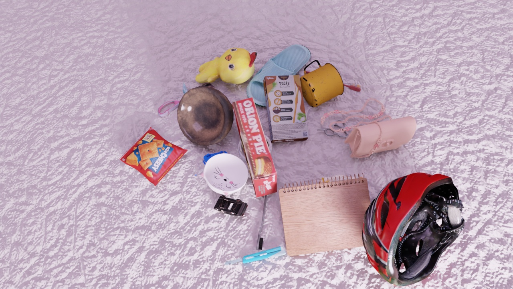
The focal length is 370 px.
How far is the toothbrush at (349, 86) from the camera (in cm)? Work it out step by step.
Opposite edges: (304, 72), (361, 89)
Physical size parallel to the image plane ≈ 18.1 cm
Size in pixels = sqrt((361 - 304)^2 + (89 - 72)^2) = 59 px
Depth = focal length * physical size / size in pixels = 370 * 18.1 / 59 = 113.5 cm
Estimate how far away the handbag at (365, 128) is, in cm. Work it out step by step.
Opposite edges: (321, 119), (416, 128)
Physical size parallel to the image plane ≈ 25.3 cm
Size in pixels = sqrt((416 - 321)^2 + (128 - 119)^2) = 95 px
Depth = focal length * physical size / size in pixels = 370 * 25.3 / 95 = 98.5 cm
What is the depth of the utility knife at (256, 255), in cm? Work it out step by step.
Opposite edges: (224, 264), (285, 249)
Physical size parallel to the image plane ≈ 14.8 cm
Size in pixels = sqrt((285 - 224)^2 + (264 - 249)^2) = 63 px
Depth = focal length * physical size / size in pixels = 370 * 14.8 / 63 = 86.9 cm
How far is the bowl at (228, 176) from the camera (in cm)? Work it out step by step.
Opposite edges: (203, 173), (248, 173)
Physical size parallel to the image plane ≈ 11.8 cm
Size in pixels = 248 - 203 = 45 px
Depth = focal length * physical size / size in pixels = 370 * 11.8 / 45 = 97.0 cm
